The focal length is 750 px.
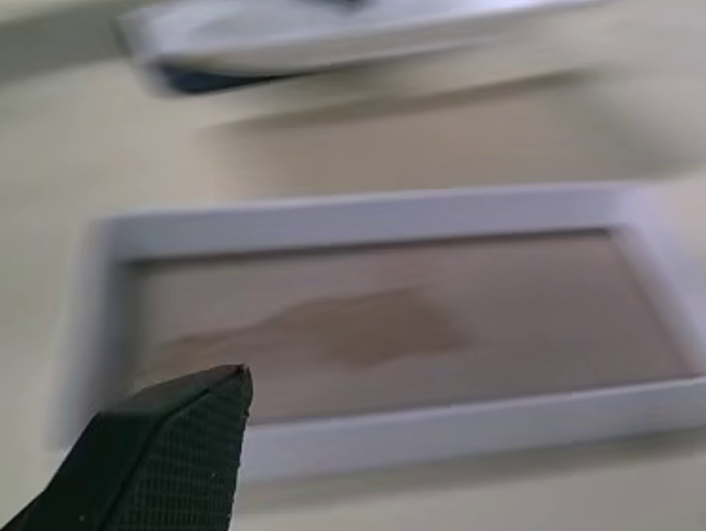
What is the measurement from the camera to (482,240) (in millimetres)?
263

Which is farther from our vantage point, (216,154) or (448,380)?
(216,154)

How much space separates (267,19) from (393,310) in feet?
0.488

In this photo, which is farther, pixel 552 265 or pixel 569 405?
pixel 552 265

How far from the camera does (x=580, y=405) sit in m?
0.190

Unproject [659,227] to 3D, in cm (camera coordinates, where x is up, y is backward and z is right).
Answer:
(1.4, -26.7, 11.3)

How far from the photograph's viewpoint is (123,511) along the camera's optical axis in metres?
0.065

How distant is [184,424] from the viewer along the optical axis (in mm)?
79

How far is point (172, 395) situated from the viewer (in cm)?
8.4

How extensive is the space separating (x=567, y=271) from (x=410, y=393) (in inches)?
3.04

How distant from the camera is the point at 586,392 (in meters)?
0.207

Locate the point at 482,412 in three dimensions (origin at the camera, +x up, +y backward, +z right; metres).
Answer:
(-0.037, -0.184, 0.033)

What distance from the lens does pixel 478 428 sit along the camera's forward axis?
7.35 inches

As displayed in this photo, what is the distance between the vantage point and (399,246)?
0.261 m

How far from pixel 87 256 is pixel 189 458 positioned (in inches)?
7.64

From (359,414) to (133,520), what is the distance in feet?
0.458

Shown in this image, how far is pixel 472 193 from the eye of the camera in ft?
0.858

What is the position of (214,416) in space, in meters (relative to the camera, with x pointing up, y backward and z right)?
(-0.018, -0.089, -0.016)

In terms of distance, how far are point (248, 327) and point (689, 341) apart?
136mm

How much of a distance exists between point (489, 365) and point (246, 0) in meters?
0.195
